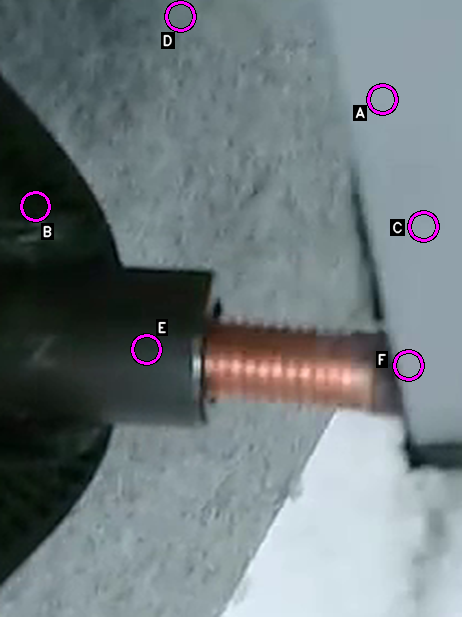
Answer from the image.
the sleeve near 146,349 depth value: 113 millimetres.
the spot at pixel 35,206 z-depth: 111 millimetres.
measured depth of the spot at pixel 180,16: 353 millimetres.
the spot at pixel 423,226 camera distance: 88 millimetres.
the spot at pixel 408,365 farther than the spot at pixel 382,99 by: 29 millimetres.
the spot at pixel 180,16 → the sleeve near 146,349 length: 262 millimetres.
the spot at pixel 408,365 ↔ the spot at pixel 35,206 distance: 45 millimetres.
